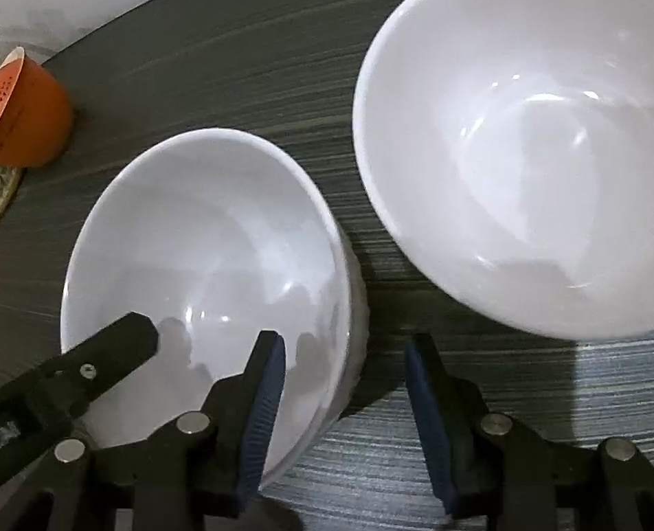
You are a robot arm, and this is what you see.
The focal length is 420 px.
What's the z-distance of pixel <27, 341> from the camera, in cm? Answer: 24.8 cm.
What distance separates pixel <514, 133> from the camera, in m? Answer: 0.132 m.
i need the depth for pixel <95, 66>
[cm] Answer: 27.9 cm.
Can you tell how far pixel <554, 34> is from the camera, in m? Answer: 0.107 m.
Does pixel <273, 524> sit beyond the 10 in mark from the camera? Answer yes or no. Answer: No.
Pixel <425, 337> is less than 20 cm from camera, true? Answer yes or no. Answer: Yes.
